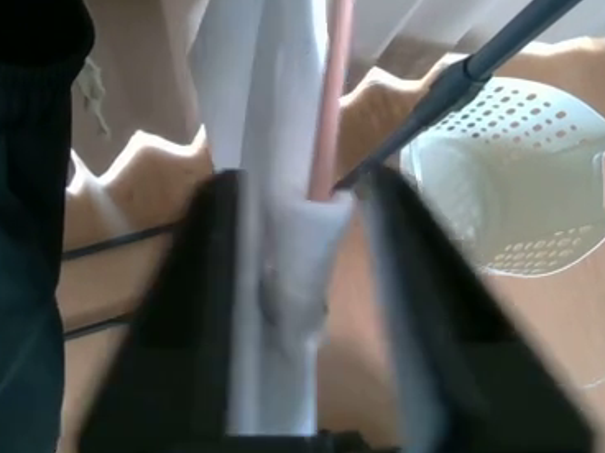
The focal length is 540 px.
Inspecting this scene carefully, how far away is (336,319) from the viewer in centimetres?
120.8

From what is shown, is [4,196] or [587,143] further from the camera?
[587,143]

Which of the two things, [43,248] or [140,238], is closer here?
[43,248]

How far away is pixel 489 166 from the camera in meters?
1.256

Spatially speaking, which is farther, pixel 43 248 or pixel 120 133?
pixel 120 133

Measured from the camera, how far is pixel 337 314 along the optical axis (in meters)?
1.212

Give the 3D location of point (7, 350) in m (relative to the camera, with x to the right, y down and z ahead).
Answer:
(-0.140, 0.059, 0.241)

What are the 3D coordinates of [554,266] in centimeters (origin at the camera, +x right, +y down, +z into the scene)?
(55.1, 8.8, 120.7)

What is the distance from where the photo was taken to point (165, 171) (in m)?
1.211

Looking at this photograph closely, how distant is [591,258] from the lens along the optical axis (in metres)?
1.345

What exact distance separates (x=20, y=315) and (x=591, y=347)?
4.395 feet

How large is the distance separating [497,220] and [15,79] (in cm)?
123.7

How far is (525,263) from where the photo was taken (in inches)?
49.52

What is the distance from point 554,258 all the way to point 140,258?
0.922 m

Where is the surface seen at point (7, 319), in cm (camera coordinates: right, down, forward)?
(-14.0, 4.4, 24.1)

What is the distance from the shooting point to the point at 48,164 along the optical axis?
0.854 feet

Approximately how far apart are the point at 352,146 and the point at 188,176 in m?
0.404

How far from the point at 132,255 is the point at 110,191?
0.159 metres

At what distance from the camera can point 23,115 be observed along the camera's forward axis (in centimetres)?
22.7

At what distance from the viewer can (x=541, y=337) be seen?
127.9 centimetres

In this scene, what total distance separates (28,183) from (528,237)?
1231 mm
